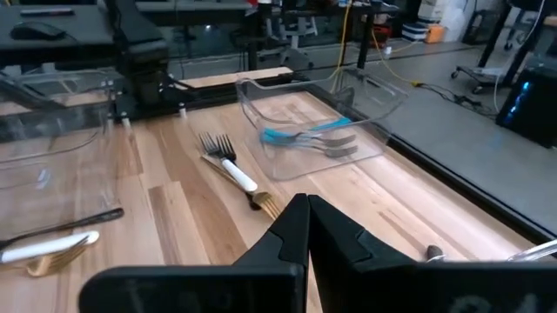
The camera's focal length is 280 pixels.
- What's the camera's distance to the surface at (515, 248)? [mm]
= 345
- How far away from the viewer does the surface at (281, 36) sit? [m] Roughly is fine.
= 3.35
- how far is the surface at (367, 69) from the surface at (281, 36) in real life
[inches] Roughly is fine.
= 46
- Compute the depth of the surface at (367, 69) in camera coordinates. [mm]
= 3620
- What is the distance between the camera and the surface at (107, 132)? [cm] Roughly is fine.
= 51
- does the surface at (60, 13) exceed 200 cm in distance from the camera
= No
